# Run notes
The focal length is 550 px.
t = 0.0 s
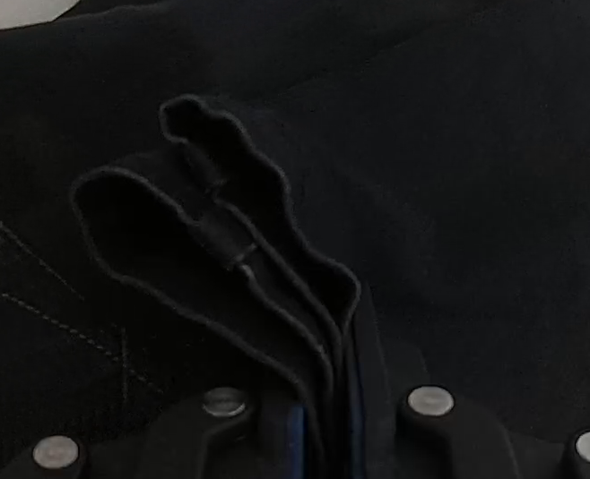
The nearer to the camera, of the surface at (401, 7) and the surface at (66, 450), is the surface at (66, 450).
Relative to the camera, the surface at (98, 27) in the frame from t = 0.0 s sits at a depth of 12.9 cm.
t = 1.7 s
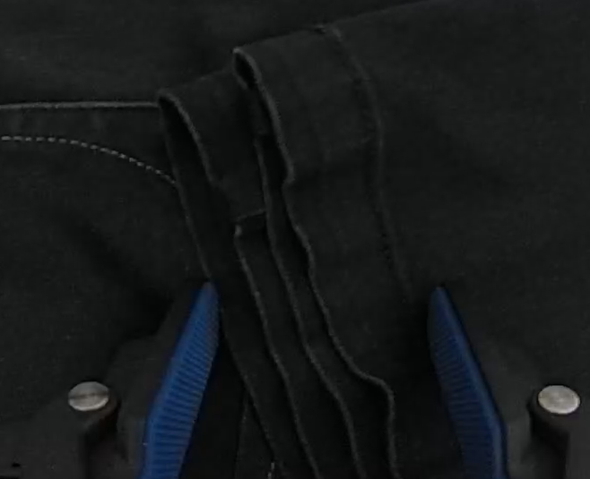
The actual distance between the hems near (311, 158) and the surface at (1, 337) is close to 8.5 cm.
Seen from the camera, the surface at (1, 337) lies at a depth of 11.7 cm.
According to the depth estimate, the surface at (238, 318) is 11.9 cm from the camera.
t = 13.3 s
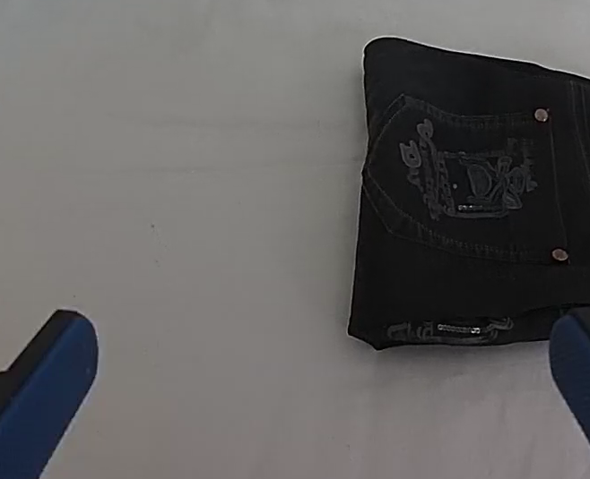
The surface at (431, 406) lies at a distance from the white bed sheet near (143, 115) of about 31.0 cm.
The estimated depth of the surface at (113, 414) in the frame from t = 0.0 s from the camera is 11.8 cm.
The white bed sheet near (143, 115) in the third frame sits 43.1 cm from the camera.
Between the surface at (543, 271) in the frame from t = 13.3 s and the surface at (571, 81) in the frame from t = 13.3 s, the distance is 19.8 cm.
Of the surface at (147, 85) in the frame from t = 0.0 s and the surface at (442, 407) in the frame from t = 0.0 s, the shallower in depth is the surface at (442, 407) in the frame from t = 0.0 s.
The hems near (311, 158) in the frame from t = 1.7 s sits 11.7 cm from the camera.
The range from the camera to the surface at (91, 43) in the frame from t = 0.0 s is 12.8 cm.
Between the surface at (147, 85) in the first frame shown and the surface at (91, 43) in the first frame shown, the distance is 1.9 cm.
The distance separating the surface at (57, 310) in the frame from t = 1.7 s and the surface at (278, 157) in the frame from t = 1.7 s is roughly 6.2 cm.
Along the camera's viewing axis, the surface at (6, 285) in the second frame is 12.0 cm out.
